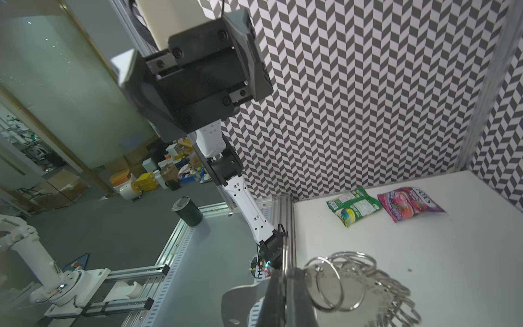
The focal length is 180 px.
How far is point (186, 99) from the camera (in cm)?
16.5
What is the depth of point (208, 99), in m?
0.17
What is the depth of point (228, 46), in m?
0.17
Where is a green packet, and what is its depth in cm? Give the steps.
Location: (353, 206)
Endpoints: (336, 214), (369, 196)
Size in the image = √((369 - 336)² + (214 - 196)²) = 38 px
True size ≈ 14.9 cm
Depth = focal length · true size / size in the image = 180 · 14.9 / 38 = 70.6 cm
